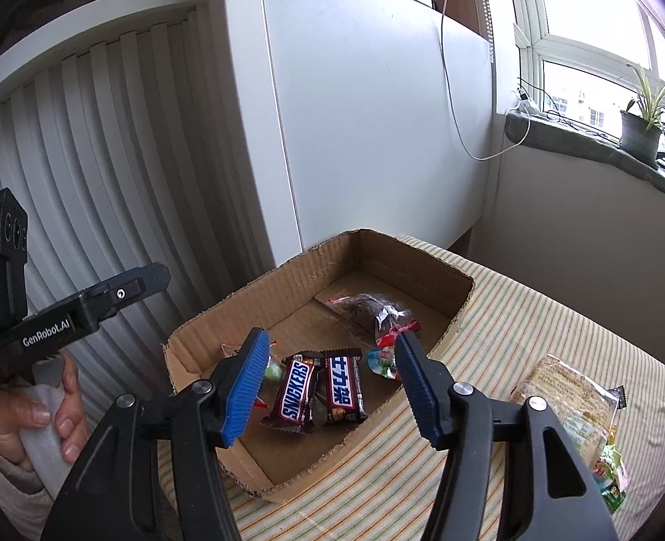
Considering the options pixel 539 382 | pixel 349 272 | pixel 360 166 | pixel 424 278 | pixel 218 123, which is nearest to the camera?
pixel 539 382

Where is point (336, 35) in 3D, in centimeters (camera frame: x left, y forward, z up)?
(-0.5, 20.1, 24.2)

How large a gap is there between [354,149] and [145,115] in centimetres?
25.4

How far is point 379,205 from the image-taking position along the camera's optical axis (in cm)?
36.3

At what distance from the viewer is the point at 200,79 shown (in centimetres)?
21.5

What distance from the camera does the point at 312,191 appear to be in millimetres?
276

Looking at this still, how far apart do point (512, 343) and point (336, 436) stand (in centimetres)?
20.2

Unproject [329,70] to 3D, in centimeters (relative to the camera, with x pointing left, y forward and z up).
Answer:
(0.2, 21.9, 20.1)

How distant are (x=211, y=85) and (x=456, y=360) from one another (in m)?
0.358

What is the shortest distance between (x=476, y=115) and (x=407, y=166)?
0.296m

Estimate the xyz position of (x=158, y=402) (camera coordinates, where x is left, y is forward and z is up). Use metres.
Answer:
(0.057, 0.067, -0.044)

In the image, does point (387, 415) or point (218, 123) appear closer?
point (387, 415)

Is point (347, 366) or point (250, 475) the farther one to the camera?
point (347, 366)

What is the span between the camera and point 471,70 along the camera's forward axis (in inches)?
15.31

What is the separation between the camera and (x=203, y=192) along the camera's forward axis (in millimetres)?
312

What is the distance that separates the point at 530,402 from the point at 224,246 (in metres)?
0.383

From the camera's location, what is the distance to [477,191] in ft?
2.002

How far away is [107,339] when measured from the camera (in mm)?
288

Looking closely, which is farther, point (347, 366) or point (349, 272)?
point (349, 272)

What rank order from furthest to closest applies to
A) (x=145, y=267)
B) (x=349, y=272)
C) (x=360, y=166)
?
(x=349, y=272) > (x=360, y=166) > (x=145, y=267)

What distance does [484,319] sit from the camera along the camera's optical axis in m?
0.267

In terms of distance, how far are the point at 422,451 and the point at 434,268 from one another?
0.580ft

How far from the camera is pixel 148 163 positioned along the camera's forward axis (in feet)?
0.817
